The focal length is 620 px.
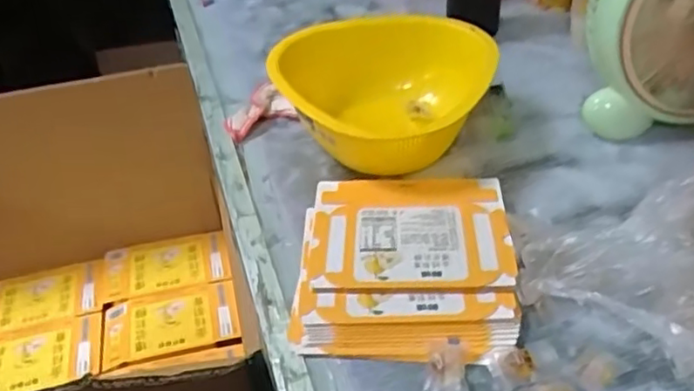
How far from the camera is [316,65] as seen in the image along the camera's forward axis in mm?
709

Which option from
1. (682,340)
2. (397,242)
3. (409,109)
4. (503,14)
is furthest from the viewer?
(503,14)

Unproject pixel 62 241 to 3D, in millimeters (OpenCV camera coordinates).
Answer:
(-396, 64, 870)

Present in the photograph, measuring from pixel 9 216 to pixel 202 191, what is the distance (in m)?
0.252

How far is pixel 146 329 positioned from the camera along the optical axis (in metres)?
0.787

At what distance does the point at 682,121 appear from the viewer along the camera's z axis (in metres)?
0.668

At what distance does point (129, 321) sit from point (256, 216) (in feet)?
0.987

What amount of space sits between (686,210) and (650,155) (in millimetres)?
229

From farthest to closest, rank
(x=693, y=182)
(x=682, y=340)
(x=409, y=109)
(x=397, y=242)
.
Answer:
(x=409, y=109) > (x=397, y=242) > (x=693, y=182) > (x=682, y=340)

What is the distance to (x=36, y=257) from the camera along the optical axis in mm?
867

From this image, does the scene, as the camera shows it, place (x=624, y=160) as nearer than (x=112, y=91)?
Yes

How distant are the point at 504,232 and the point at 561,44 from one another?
1.377 ft

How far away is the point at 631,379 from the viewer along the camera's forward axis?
44.5 centimetres

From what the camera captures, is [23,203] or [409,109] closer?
[409,109]

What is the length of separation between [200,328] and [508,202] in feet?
1.381

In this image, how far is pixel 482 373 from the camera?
459 mm

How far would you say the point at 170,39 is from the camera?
1648mm

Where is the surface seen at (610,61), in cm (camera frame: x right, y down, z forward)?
(27.0, -13.7, 64.0)

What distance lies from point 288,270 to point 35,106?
0.404 metres

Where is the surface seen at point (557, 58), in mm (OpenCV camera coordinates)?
(274, -178, 812)

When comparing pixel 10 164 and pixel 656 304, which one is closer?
pixel 656 304

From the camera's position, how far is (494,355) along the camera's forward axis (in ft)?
1.522

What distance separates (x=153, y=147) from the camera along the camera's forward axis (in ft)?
2.747
